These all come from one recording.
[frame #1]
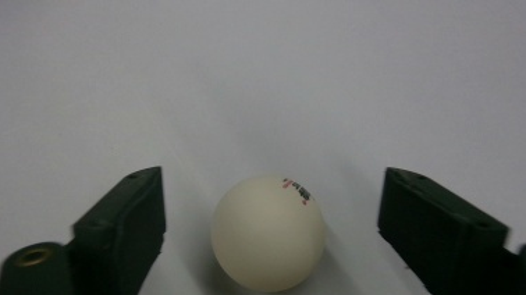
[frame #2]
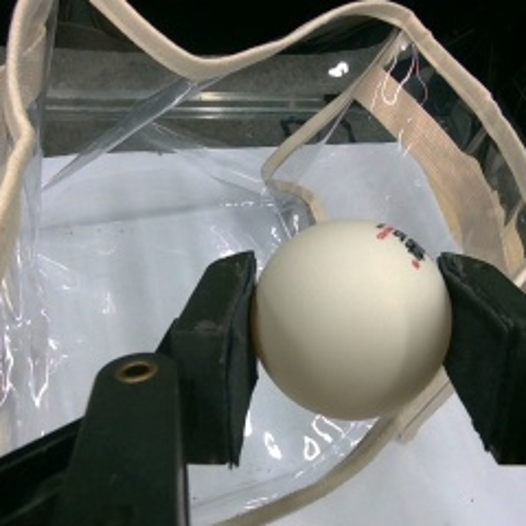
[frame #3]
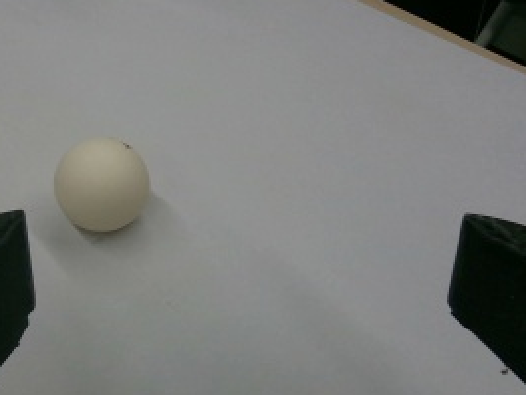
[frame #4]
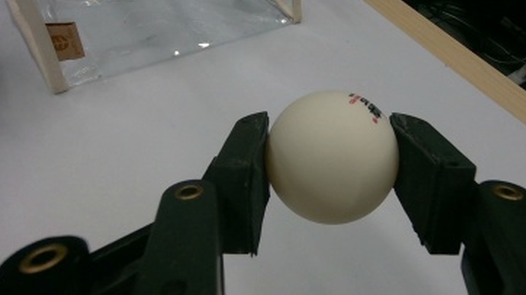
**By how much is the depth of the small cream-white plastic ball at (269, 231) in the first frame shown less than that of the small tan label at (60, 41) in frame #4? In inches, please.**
5.4 in.

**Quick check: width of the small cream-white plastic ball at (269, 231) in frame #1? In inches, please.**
1.5 in.

